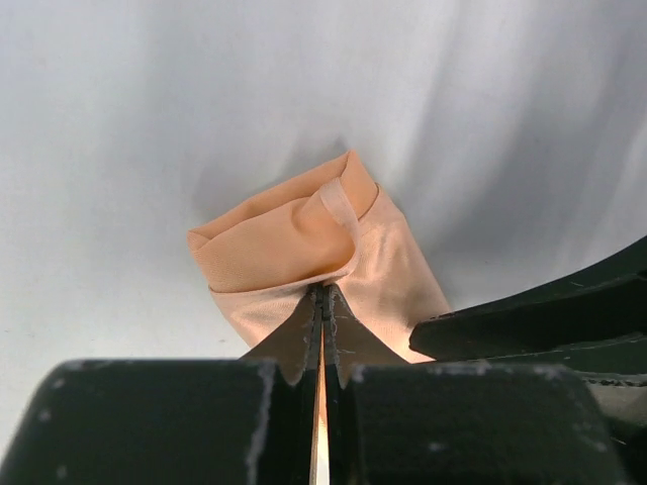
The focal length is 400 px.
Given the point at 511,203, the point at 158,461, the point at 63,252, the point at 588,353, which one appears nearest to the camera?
the point at 158,461

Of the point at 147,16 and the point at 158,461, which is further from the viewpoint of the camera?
the point at 147,16

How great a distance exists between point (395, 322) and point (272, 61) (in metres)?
0.11

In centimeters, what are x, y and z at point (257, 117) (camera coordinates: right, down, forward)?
(-2.5, -4.5, 13.9)

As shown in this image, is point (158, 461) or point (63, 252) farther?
point (63, 252)

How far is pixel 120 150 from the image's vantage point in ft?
0.43

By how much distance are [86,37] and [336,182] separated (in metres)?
0.09

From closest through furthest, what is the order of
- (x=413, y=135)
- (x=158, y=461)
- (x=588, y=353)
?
(x=158, y=461)
(x=588, y=353)
(x=413, y=135)

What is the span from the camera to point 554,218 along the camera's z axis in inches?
7.45

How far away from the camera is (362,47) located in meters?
0.14

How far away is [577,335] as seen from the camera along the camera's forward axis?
0.14 m

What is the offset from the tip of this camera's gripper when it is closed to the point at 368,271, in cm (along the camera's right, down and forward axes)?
(1.9, -0.6, 0.9)

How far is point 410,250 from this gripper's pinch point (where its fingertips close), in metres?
0.04

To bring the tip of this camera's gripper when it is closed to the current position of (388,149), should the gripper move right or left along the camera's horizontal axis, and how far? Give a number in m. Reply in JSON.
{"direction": "right", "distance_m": 0.027}

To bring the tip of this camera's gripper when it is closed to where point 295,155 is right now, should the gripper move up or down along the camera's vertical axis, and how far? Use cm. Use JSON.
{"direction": "up", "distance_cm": 5.1}

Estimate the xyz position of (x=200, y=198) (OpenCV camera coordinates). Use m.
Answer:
(-0.046, -0.016, 0.142)

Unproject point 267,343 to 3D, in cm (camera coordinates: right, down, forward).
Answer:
(-1.4, 2.3, 8.9)

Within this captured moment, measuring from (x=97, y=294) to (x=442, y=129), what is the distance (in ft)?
0.49

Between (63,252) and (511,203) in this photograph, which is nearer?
(63,252)

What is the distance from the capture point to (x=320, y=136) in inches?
5.78

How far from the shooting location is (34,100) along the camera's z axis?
120 millimetres

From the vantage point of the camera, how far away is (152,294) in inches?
5.87

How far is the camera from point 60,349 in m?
0.15

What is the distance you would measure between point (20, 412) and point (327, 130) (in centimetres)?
16.2

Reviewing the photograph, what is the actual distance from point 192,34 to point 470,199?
0.13 meters

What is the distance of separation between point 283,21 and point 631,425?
0.16 m

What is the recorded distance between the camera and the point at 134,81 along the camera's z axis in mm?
126
